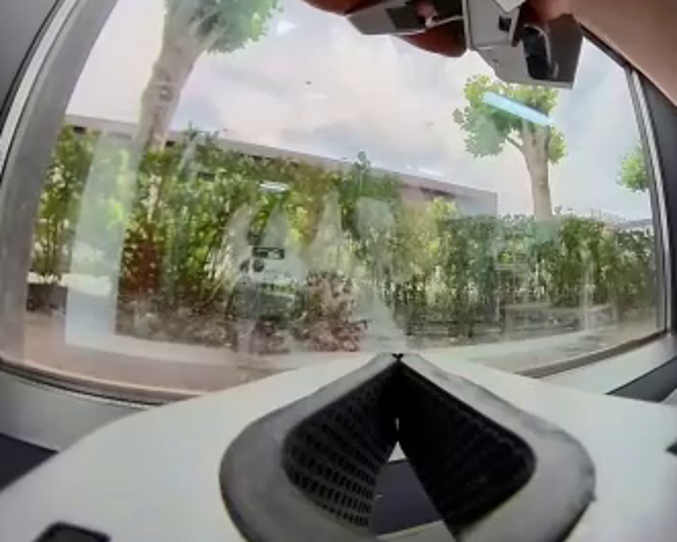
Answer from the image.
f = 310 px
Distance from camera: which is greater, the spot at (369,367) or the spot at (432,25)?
spot at (432,25)

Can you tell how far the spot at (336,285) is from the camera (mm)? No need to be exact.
292

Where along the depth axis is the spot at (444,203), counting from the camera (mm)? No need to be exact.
312

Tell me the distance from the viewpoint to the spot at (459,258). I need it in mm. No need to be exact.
320

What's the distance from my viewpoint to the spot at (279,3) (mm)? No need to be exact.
248

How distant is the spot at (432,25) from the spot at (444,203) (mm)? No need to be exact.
186

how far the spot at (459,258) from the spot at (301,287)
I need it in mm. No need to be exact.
169

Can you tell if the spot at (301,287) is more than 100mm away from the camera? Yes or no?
Yes

